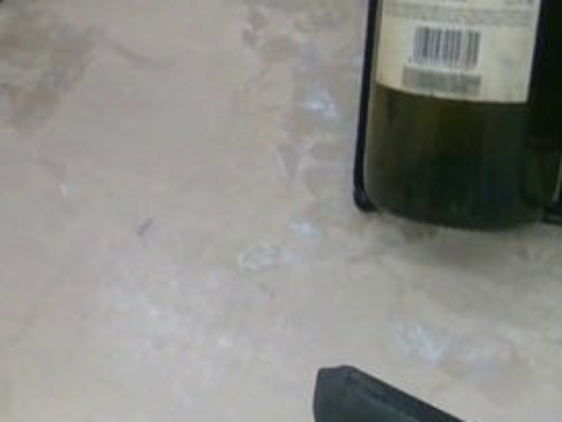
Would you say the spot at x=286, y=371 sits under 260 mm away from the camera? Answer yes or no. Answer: no
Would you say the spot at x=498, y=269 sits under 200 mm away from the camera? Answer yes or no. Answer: no
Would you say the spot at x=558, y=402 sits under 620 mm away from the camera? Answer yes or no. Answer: yes
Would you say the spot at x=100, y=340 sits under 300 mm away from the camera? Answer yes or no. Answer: no
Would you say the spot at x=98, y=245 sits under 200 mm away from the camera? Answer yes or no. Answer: no
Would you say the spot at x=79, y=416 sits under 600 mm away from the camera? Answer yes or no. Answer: yes
